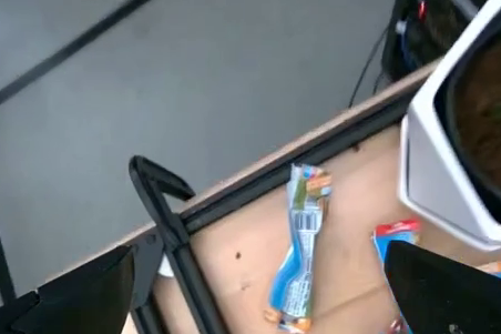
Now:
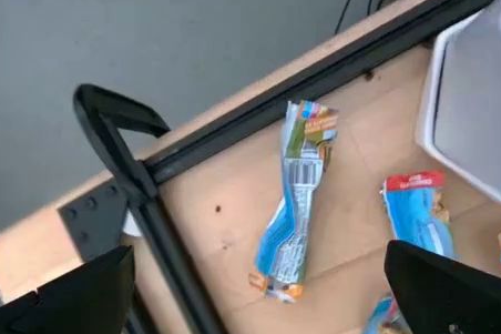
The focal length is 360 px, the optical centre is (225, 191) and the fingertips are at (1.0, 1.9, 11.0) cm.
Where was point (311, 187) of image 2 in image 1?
[313, 232]
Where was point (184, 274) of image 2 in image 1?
[208, 310]
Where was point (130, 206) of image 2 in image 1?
[166, 251]
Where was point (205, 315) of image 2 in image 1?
out of view
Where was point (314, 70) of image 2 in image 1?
[311, 144]
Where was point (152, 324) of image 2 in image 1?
out of view
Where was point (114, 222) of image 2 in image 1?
[152, 265]
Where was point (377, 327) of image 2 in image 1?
out of view
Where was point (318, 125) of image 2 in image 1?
[317, 183]
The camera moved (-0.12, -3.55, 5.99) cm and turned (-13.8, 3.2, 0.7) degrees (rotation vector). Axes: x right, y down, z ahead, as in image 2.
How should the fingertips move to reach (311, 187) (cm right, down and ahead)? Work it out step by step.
Same point in image 1: (313, 232)
Lens distortion: small
Without the rotation = (313, 232) rotated by (13.8, -3.2, -0.7) degrees = (292, 144)
Parallax in y = 144 - 187 = -43 px
Pixels from centre = 144 - 191 = -47 px
Depth = (focal length · move down - pixels from centre · move ahead) / parallax = (360 · (-3.55) - (-47) · 5.99) / (-43) = (-1278 - (-281.53)) / (-43) = -996.47 / (-43) = 23.2 cm
Right of the camera = (x - centre x) · depth / focal length = (311 - 225) · 23.2 / 360 = 5.5 cm
Down from the camera = (y - centre y) · depth / focal length = (187 - 191) · 23.2 / 360 = -0.3 cm
Offset = (right, down, depth) - fingertips = (5.5, -0.3, 23.2) - (1.0, 1.9, 11.0) = (4.5, -2.2, 12.2) cm
Would closing now pinch that exact spot? no
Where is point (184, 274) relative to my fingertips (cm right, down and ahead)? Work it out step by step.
Same point in image 1: (208, 310)
Lens distortion: small
Without the rotation = (208, 310) rotated by (13.8, -3.2, -0.7) degrees = (190, 220)
Parallax in y = 220 - 274 = -54 px
Pixels from centre = 220 - 191 = 29 px
Depth = (focal length · move down - pixels from centre · move ahead) / parallax = (360 · (-3.55) - 29 · 5.99) / (-54) = (-1278 - 173.71) / (-54) = -1451.71 / (-54) = 26.9 cm
Right of the camera = (x - centre x) · depth / focal length = (184 - 225) · 26.9 / 360 = -3.1 cm
Down from the camera = (y - centre y) · depth / focal length = (274 - 191) · 26.9 / 360 = 6.2 cm
Offset = (right, down, depth) - fingertips = (-3.1, 6.2, 26.9) - (1.0, 1.9, 11.0) = (-4.1, 4.3, 15.9) cm
Would closing now pinch that exact spot? no
